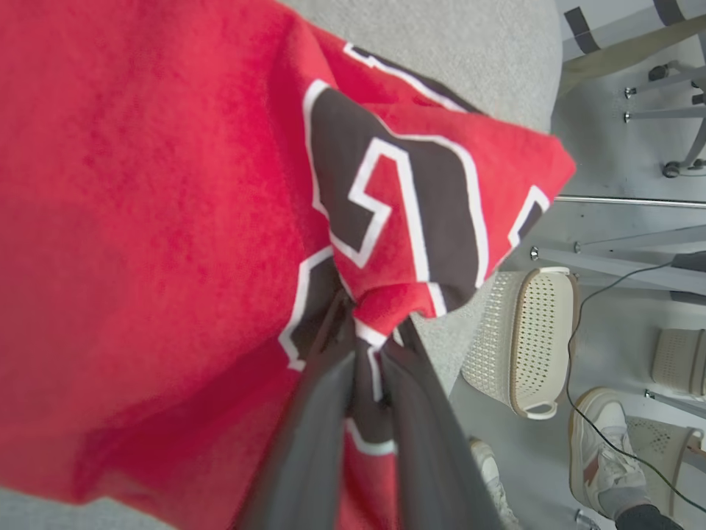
Q1. Please report the distance between the lens and pixel 682,160.
A) 0.7 m
B) 1.6 m
A1. B) 1.6 m

Q2. From the camera's point of view, is pixel 592,488 more than 0.5 m away?
A) No
B) Yes
A2. B) Yes

Q3. Tell me the distance between the camera and pixel 566,107.
A) 0.5 m
B) 0.3 m
C) 1.1 m
D) 0.7 m
A3. C) 1.1 m

Q4. Pick the nearer of pixel 672,101 and pixel 587,149.
A) pixel 672,101
B) pixel 587,149
A4. B) pixel 587,149

Q5. Is pixel 649,188 out past 3 m from the camera?
A) No
B) Yes
A5. A) No

